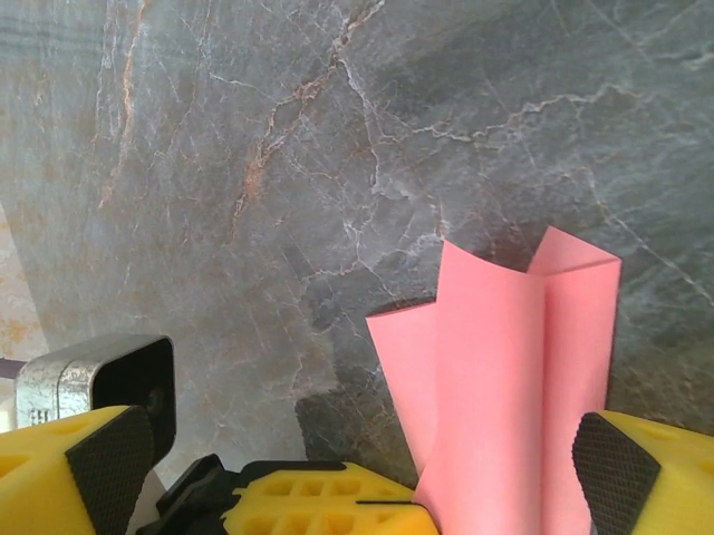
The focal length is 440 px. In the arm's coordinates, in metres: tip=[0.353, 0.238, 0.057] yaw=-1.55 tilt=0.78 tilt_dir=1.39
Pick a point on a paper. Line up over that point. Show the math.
Paper: at (476, 437)
Spot straight below the gripper: (445, 370)
Gap right in the picture ≈ 0.012 m
Gap up in the picture ≈ -0.014 m
Picture right, in the arm's axes = (cos(yaw), sin(yaw)) = (cos(-1.55), sin(-1.55)) = (0.021, -1.000)
Picture up, in the arm's axes = (-sin(yaw), cos(yaw)) = (1.000, 0.021)
Move = gap right × picture right + gap up × picture up = 0.012 × (0.021, -1.000) + (-0.014) × (1.000, 0.021) = (-0.014, -0.012) m
New position = tip + move = (0.353, 0.238) + (-0.014, -0.012) = (0.339, 0.226) m
Distance to move = √((-0.014)² + (-0.012)²) = 0.018 m
Lined up already (within 0.02 m)? 0.018 < 0.02, so yes
